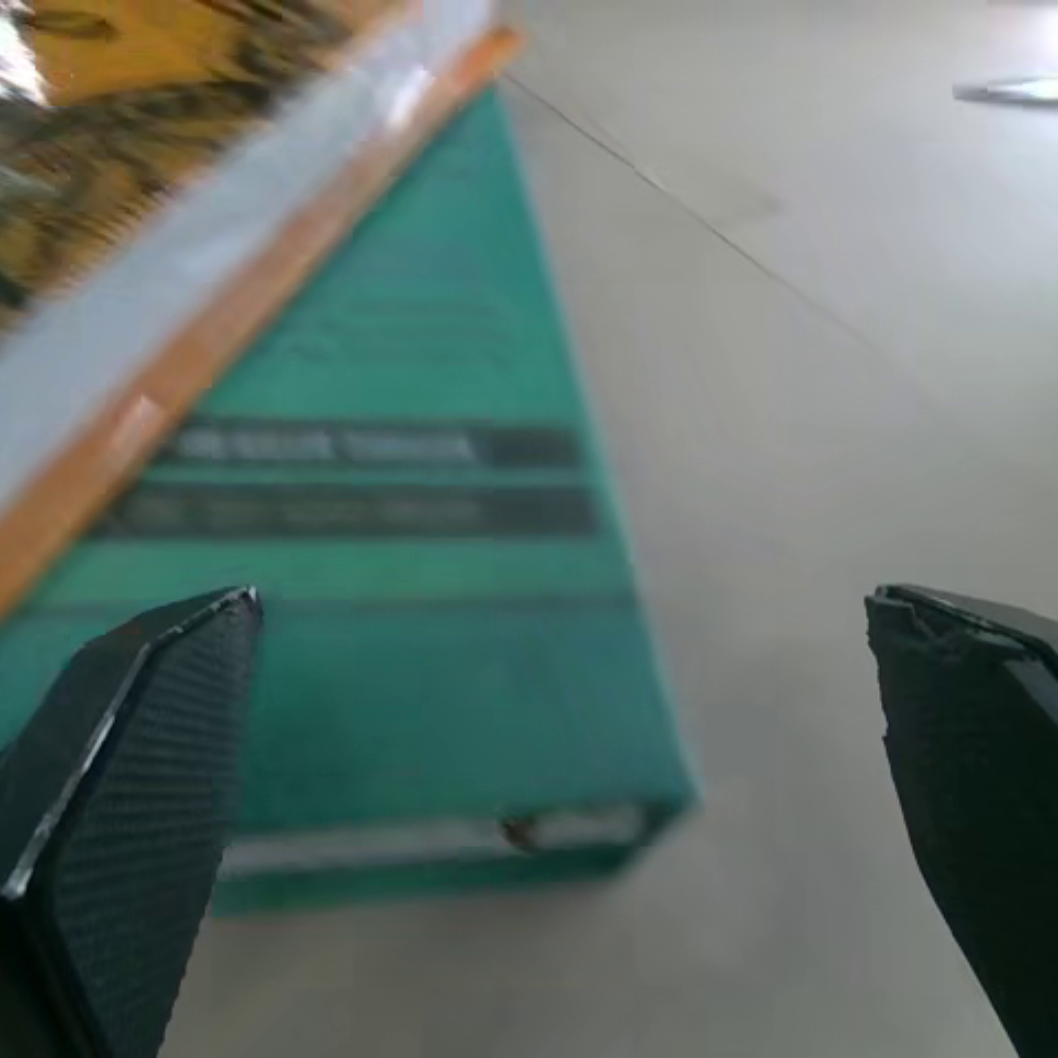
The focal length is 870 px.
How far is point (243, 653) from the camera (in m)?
0.10
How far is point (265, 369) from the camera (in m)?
0.13
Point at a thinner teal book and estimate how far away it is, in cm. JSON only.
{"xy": [461, 726], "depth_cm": 10.1}
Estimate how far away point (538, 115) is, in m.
0.24
